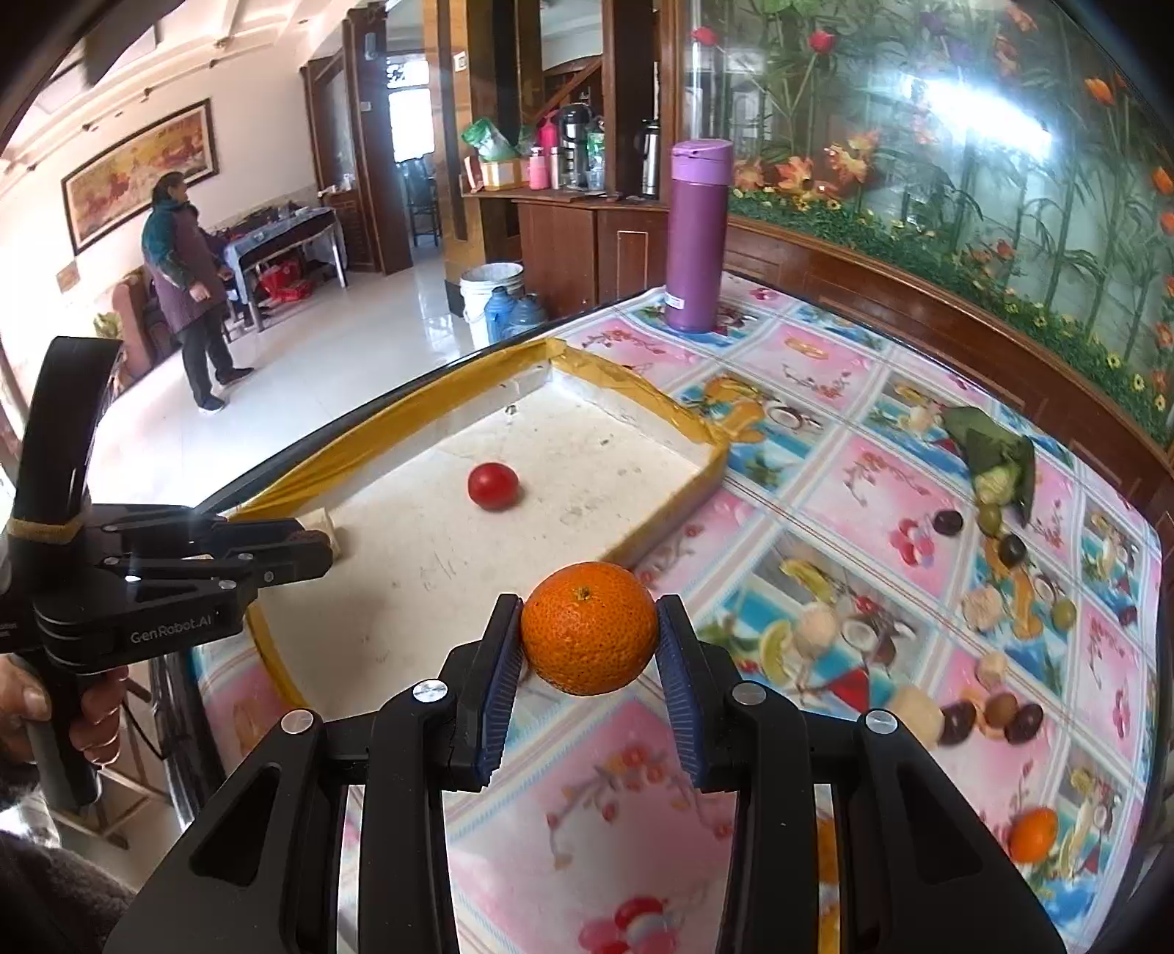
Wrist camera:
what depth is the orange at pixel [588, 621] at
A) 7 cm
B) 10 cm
B) 10 cm
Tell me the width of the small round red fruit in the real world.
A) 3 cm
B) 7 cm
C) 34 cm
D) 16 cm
A) 3 cm
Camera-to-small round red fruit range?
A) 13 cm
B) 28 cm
B) 28 cm
